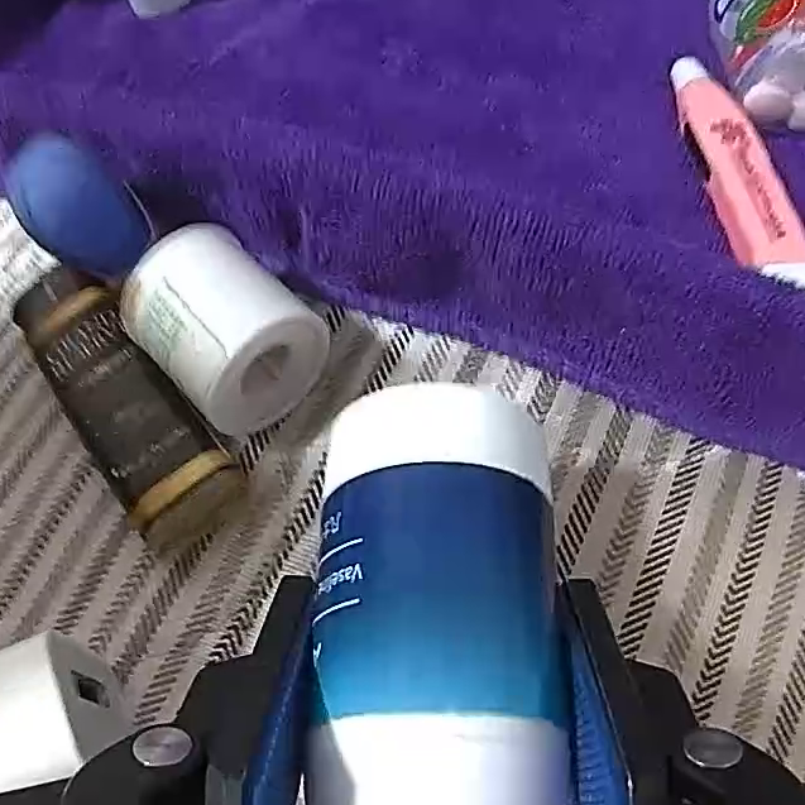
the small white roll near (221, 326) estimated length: 4.1 cm.
